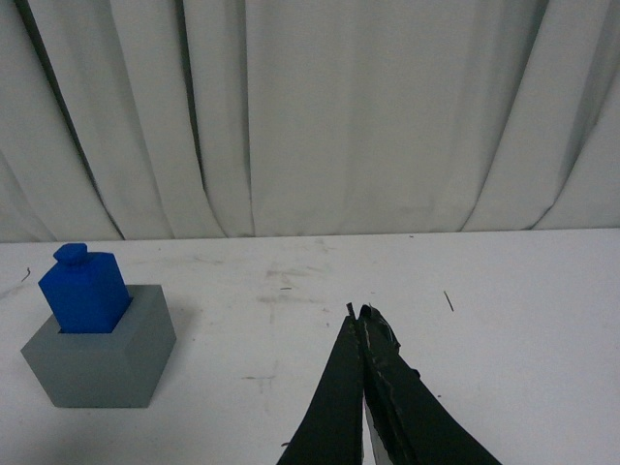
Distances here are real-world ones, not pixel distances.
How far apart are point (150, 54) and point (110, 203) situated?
0.771 ft

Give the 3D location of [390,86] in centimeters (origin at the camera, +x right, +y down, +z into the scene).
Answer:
(9.9, -18.6, 47.4)

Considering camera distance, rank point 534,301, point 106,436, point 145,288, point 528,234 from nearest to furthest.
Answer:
point 106,436, point 145,288, point 534,301, point 528,234

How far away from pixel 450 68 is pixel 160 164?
389 mm

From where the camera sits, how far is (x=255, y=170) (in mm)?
534

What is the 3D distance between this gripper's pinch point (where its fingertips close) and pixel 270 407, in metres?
0.299

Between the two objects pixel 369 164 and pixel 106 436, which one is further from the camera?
pixel 369 164

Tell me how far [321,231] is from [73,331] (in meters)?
0.371

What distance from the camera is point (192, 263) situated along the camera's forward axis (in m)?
0.562

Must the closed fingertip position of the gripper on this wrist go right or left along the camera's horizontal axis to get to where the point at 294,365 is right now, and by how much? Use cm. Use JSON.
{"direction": "left", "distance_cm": 2.5}

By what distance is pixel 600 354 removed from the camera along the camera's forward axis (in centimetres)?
41.1

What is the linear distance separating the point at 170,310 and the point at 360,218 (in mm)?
305

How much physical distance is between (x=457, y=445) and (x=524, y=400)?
375 millimetres

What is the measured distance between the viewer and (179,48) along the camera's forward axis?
0.441 meters

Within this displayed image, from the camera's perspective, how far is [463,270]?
1.774 ft

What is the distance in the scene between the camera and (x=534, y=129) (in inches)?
19.77

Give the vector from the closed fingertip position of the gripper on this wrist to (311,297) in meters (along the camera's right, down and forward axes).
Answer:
(-0.007, 0.056, 0.397)

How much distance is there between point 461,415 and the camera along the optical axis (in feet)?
1.158

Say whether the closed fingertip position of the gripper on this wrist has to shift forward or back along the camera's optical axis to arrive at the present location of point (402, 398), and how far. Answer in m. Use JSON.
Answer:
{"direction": "back", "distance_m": 0.031}

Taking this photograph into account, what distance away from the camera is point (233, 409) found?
36.0 cm

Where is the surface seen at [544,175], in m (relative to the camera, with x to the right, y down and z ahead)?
(0.337, -0.088, 0.550)

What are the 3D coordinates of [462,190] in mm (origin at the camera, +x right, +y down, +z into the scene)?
(224, -69, 567)

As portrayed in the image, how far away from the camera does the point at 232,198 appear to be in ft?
1.857

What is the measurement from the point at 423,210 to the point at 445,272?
106 millimetres

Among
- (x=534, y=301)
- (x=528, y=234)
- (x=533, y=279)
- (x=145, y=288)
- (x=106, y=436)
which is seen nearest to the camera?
(x=106, y=436)

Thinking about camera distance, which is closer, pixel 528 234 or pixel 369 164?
pixel 369 164

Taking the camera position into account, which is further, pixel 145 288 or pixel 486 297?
pixel 486 297
